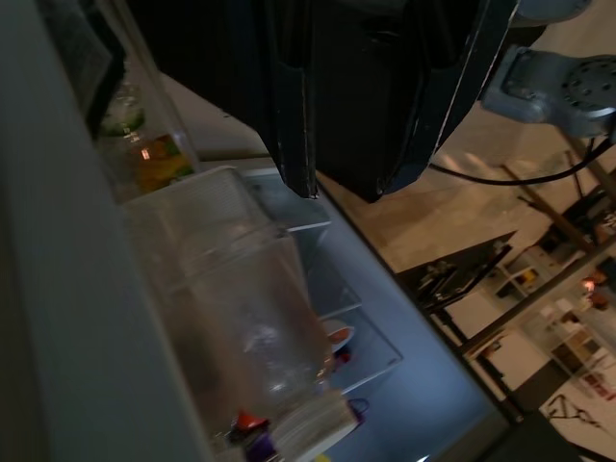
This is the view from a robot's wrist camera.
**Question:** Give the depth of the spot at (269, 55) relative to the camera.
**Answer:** 2.7 in

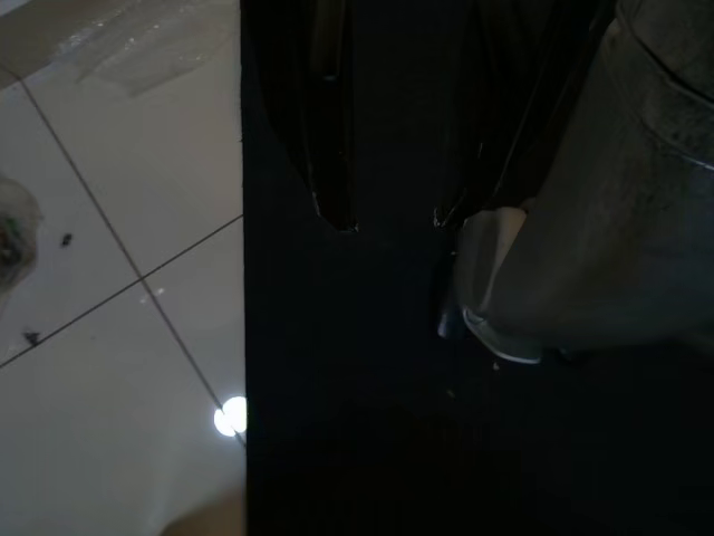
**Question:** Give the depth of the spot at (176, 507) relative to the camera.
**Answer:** 23.0 in

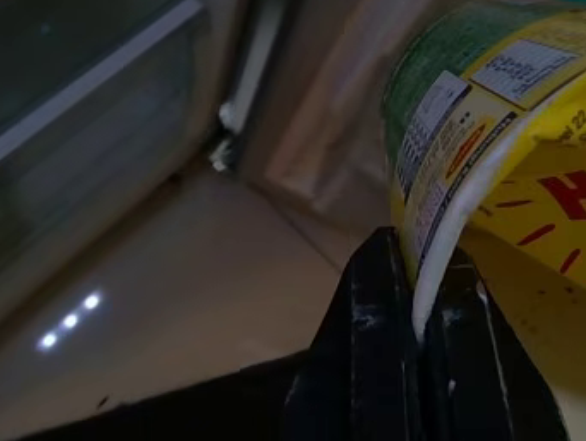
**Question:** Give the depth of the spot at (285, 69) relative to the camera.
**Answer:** 18.9 in

